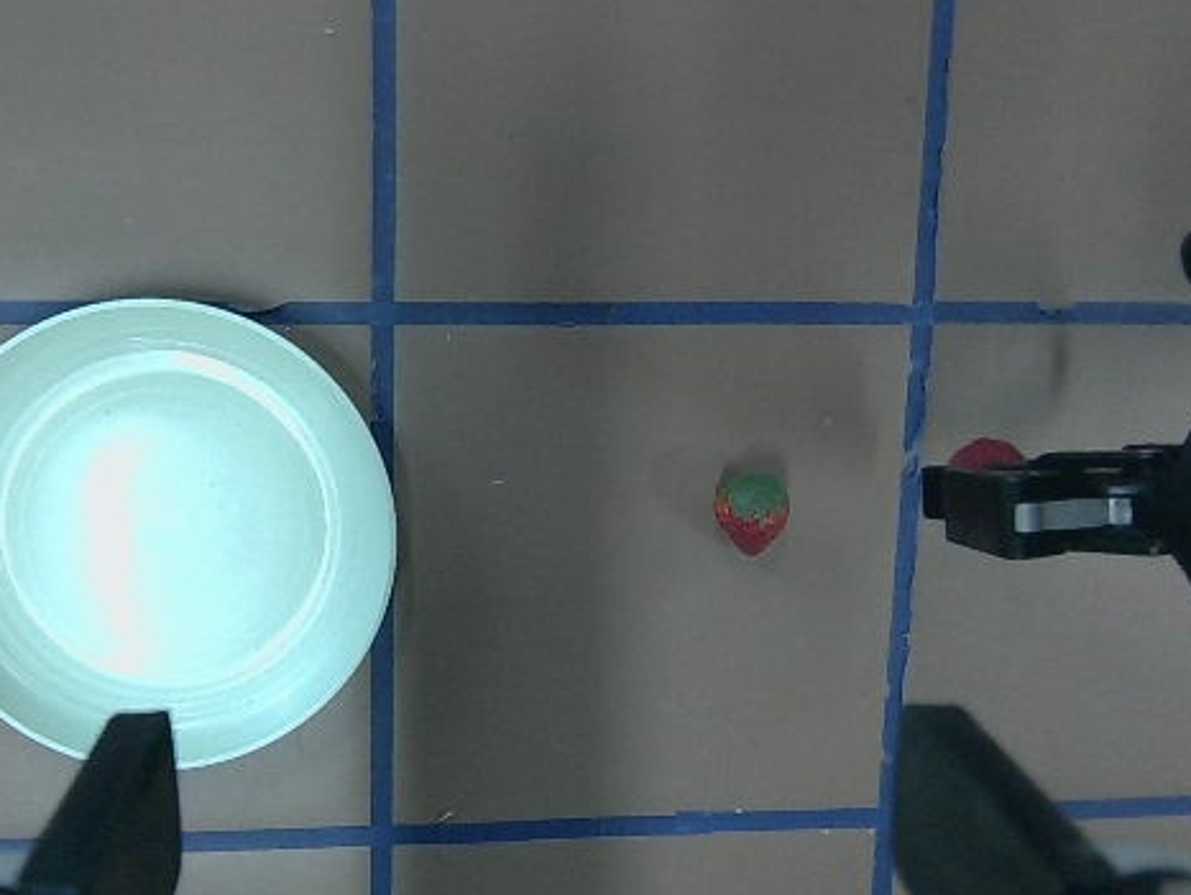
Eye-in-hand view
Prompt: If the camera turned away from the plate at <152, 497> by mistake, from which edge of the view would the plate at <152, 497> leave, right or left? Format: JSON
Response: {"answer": "left"}

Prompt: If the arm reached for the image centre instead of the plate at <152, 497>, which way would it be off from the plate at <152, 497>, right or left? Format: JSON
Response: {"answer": "right"}

